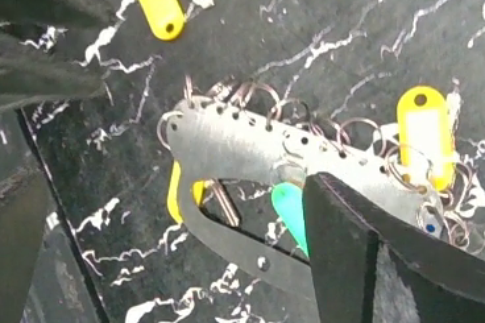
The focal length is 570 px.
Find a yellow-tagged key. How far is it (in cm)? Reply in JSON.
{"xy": [423, 108], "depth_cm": 26.3}
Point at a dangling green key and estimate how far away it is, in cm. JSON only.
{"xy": [287, 191], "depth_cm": 28.4}
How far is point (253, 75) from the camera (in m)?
0.31
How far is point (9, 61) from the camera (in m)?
0.19
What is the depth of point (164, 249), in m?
0.34
